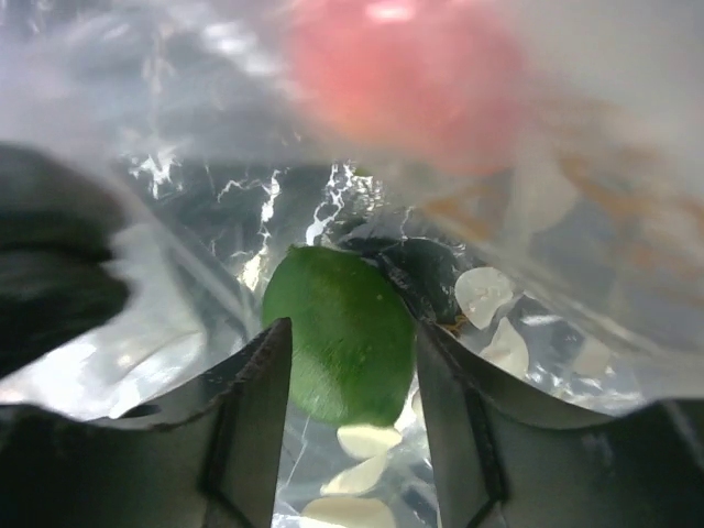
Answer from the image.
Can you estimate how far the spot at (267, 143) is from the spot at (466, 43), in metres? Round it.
0.11 m

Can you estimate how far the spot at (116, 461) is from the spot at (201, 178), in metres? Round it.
0.25 m

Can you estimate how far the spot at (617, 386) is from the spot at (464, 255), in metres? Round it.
0.08 m

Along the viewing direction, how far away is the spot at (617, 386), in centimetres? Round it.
17 cm

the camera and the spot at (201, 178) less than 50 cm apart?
Yes

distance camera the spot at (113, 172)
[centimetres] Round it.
32 cm

